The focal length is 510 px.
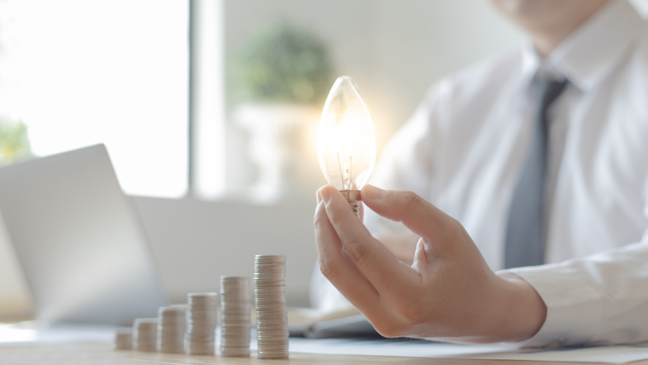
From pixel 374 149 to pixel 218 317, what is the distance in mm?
661

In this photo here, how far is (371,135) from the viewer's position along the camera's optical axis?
464mm

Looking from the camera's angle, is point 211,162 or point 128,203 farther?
point 211,162

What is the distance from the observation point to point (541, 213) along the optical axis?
1.06 m

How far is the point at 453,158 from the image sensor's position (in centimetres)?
140

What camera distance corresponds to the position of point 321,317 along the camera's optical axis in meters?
0.70

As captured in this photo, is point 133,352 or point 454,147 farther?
point 454,147

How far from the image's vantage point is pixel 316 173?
9.97 feet

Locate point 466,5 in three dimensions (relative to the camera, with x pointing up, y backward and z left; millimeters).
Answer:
(1015, -2955, -819)

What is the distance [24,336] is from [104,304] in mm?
126

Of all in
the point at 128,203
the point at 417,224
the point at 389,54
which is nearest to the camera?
the point at 417,224

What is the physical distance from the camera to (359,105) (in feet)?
1.51

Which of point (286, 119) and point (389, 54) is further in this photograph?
point (389, 54)

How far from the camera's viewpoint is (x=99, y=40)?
2410 millimetres

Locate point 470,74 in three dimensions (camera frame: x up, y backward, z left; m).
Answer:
(0.32, -1.53, -0.44)

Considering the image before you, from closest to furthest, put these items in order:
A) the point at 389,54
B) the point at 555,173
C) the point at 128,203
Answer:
the point at 128,203 → the point at 555,173 → the point at 389,54

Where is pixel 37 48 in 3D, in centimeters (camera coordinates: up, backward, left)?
(57, -221, 123)

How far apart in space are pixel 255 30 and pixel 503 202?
6.38 feet

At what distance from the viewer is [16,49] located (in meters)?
2.13

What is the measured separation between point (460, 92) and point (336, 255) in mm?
1186

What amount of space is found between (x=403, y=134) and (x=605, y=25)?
62 cm

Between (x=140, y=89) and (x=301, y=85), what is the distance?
0.80 m

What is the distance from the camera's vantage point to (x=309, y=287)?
2.80 m
